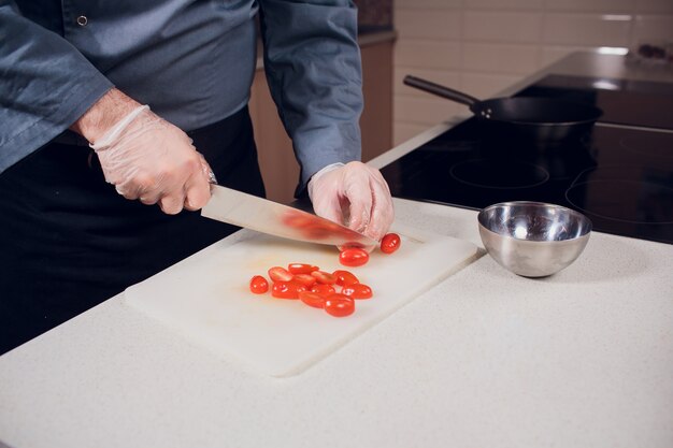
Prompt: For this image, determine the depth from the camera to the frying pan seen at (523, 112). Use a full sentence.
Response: Relative to the camera, the frying pan seen at (523, 112) sits at a depth of 1.89 m.

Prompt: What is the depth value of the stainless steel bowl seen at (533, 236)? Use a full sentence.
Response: Measured from the camera, the stainless steel bowl seen at (533, 236) is 1.37 m away.

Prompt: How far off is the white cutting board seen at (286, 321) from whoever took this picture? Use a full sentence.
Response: Measured from the camera, the white cutting board seen at (286, 321) is 1.21 m away.

